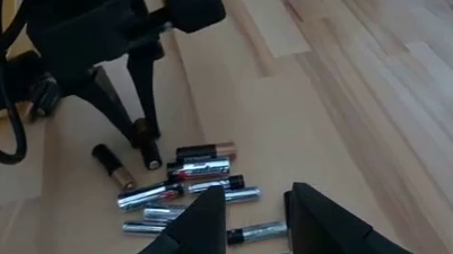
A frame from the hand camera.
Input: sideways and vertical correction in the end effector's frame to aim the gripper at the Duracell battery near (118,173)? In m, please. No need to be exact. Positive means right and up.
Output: [-0.09, -0.07]
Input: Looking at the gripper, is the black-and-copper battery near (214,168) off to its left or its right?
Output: left
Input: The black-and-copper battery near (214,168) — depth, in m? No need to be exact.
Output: 0.29
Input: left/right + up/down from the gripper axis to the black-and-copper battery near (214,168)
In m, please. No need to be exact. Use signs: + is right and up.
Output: [-0.01, -0.07]
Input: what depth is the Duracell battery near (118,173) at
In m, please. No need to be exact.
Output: 0.29
